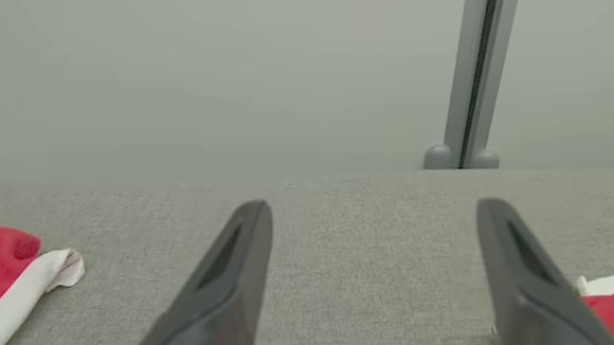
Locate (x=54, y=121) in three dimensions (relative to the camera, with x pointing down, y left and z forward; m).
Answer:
(-0.067, 0.325, 0.726)

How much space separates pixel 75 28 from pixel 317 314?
1.790ft

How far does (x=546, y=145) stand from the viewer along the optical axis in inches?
28.61

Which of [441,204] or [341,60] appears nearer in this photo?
[441,204]

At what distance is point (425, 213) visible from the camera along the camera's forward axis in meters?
0.358

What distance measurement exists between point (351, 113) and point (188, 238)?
42.5 centimetres

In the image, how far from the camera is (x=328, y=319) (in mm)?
266

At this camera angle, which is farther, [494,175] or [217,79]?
[217,79]

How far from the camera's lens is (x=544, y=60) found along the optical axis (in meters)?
0.664

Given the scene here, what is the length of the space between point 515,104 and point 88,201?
553mm

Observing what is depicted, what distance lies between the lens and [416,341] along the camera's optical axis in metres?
0.249

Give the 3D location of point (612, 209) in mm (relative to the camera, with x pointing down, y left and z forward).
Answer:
(28, -229, 359)

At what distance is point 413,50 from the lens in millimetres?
676

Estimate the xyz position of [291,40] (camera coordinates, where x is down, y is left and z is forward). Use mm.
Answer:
(-167, 18, 671)

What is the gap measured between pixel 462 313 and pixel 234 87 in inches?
19.92

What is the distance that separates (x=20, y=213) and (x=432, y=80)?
508mm

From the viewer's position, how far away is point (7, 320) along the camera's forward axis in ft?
0.854

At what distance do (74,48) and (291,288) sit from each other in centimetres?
52.3

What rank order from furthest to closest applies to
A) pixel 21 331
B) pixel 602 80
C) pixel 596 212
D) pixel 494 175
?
pixel 602 80, pixel 494 175, pixel 596 212, pixel 21 331

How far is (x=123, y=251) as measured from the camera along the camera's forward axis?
32.7cm

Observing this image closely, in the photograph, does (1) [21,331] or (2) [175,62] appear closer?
(1) [21,331]

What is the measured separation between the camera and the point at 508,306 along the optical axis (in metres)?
0.081

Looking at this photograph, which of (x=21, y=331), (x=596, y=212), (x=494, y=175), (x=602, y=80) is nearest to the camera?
(x=21, y=331)
